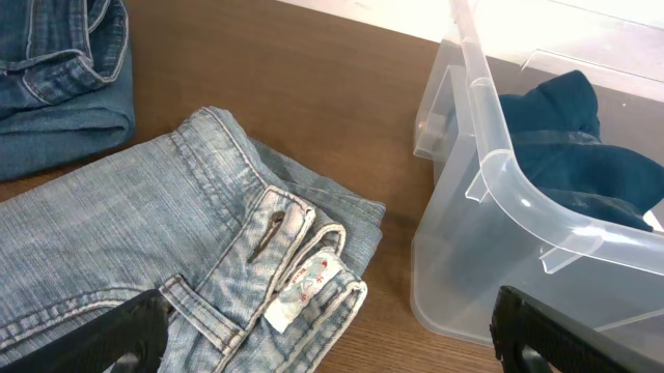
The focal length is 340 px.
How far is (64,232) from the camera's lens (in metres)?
0.18

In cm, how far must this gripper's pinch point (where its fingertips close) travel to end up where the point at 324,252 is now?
7.9

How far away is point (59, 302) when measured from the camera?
0.523ft

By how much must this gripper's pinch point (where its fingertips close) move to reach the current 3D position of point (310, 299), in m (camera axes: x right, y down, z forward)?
(-0.010, 0.020, 0.065)

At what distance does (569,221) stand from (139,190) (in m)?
0.21

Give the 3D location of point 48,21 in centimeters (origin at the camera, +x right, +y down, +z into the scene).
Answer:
(-23.7, -13.8, 27.8)

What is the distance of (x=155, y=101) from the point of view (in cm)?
31.9

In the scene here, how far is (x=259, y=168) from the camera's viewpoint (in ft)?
0.72

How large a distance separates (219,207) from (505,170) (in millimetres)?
155

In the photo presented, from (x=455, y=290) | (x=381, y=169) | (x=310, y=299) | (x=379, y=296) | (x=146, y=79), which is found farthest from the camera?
(x=146, y=79)

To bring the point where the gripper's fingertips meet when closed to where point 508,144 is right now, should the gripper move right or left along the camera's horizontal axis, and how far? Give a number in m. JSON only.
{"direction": "right", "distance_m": 0.069}

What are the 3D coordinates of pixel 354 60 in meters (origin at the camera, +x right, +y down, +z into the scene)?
(0.028, -0.167, 0.444)

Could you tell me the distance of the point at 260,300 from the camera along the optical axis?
0.528 feet

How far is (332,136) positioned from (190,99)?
0.14 m

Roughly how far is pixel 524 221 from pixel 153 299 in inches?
4.57

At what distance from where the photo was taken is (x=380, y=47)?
488 millimetres

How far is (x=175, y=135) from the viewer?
220mm

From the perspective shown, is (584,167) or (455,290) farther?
(584,167)

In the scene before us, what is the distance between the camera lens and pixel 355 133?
0.34 metres

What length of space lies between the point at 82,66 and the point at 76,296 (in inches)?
6.16

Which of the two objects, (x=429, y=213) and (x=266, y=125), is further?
(x=266, y=125)

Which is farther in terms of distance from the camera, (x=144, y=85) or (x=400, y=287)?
(x=144, y=85)

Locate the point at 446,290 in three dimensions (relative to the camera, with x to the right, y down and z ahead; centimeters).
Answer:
(6.6, 6.0, 19.4)

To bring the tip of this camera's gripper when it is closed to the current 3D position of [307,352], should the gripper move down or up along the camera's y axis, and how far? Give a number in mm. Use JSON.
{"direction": "down", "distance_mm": 43}

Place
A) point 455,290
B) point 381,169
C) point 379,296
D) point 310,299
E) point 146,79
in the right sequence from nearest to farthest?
point 310,299
point 455,290
point 379,296
point 381,169
point 146,79

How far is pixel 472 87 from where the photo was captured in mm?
166

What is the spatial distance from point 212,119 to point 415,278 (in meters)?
0.18
